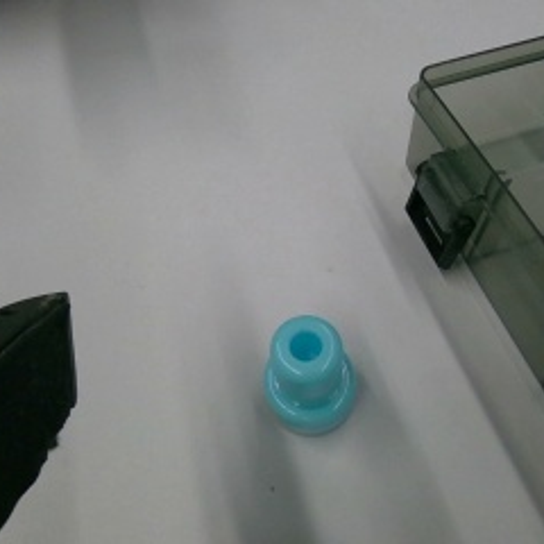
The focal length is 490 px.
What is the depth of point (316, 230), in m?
0.18
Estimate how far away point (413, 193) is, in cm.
16.4
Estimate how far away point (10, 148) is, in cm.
22.1
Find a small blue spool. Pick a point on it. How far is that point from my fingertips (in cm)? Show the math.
Where the fingertips would meet: at (303, 300), depth ≈ 11.2 cm
Small blue spool: at (307, 375), depth ≈ 11.6 cm
Ahead = object depth - fingertip depth = 11.6 - 11.2 = 0.4 cm
Right of the fingertips ≈ 0.1 cm
Down from the fingertips ≈ 1.8 cm
Distance = sqrt(ahead^2 + right^2 + down^2) = sqrt(0.4^2 + 0.1^2 + 1.8^2) = 1.8 cm
